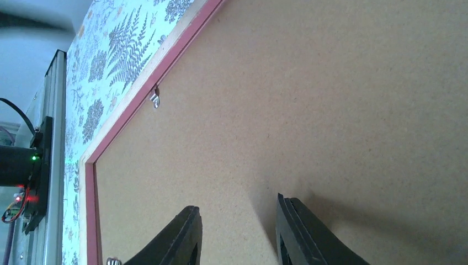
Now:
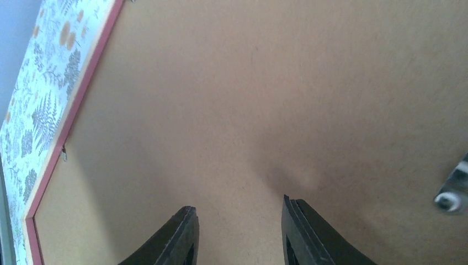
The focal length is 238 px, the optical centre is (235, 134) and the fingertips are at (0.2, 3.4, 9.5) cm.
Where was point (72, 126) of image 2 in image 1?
[175, 60]
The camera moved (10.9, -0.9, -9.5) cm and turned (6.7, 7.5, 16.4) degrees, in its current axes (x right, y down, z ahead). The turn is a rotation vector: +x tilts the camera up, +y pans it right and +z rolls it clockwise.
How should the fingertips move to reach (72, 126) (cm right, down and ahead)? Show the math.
In image 1: (175, 60)
Lens distortion: small
Without the rotation = (175, 60) rotated by (-6.7, -7.5, -16.4) degrees = (128, 111)
Parallax in x = 128 - 72 = 56 px
Pixels from centre = 128 - 235 = -107 px
Depth = (focal length × move right - pixels from centre × move ahead) / parallax = (238 × 10.9 - (-107) × (-9.5)) / 56 = (2594.2 - 1016.5) / 56 = 1577.7 / 56 = 28.2 cm
Right of the camera ≈ -19.5 cm
Down from the camera ≈ -0.9 cm
From the fingertips = (right, down, depth) - fingertips = (-19.5, -0.9, 28.2) - (0.2, 3.4, 9.5) = (-19.7, -4.3, 18.7) cm
Would closing now pinch that exact spot? no
